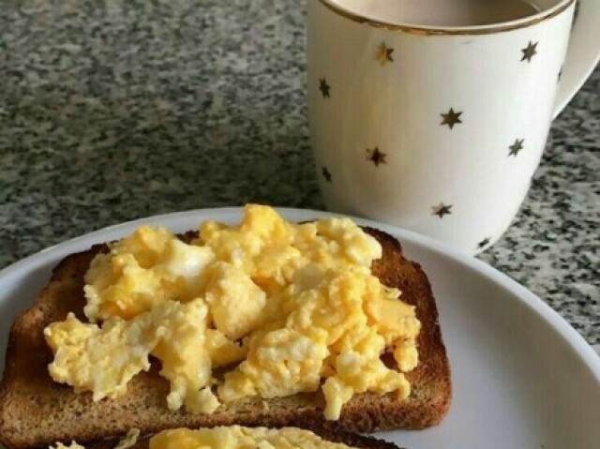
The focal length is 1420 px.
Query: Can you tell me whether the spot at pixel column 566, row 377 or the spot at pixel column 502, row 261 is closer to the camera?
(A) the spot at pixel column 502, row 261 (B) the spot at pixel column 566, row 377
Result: B
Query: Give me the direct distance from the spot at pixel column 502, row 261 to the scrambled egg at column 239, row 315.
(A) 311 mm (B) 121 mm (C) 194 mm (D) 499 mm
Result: B
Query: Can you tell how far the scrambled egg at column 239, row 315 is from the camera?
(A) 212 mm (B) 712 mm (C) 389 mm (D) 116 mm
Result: C
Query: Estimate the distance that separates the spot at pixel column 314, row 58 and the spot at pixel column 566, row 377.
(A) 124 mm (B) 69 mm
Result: A
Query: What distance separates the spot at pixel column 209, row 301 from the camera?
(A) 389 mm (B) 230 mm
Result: A
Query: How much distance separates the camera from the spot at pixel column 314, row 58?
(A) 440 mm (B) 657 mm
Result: A
